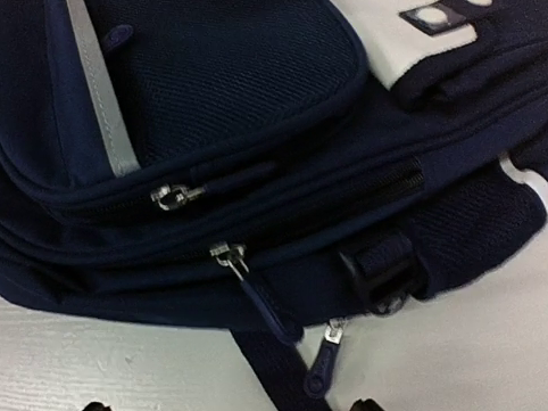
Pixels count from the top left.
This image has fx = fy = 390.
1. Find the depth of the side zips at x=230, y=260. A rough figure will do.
14 centimeters
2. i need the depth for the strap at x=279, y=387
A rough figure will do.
19 centimeters
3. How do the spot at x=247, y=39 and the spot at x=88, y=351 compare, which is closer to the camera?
The spot at x=247, y=39
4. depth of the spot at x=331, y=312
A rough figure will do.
16 centimeters
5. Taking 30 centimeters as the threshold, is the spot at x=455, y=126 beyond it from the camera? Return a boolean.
False
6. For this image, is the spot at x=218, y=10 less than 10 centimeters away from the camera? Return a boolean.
False
